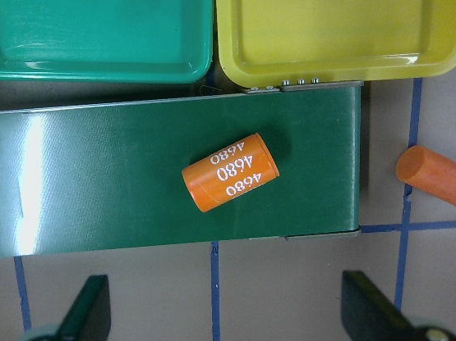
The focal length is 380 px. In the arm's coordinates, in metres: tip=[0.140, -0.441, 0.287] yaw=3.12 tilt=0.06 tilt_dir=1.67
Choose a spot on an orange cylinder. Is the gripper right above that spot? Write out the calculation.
Orange cylinder: pixel (234, 170)
Spot straight below the gripper: (206, 175)
Offset right in the image ≈ 0.025 m
Offset up in the image ≈ 0.005 m
Image right, in the arm's axes = (cos(yaw), sin(yaw)) = (cos(3.12), sin(3.12)) = (-1.000, 0.022)
Image up, in the arm's axes = (-sin(yaw), cos(yaw)) = (-0.022, -1.000)
Move = offset right × image right + offset up × image up = 0.025 × (-1.000, 0.022) + 0.005 × (-0.022, -1.000) = (-0.025, -0.004) m
Goal = tip + move = (0.140, -0.441) + (-0.025, -0.004) = (0.115, -0.445) m
Length of the move = √((-0.025)² + (-0.004)²) = 0.025 m
Lined up (within 0.02 m)? 0.025 ≥ 0.02, so no
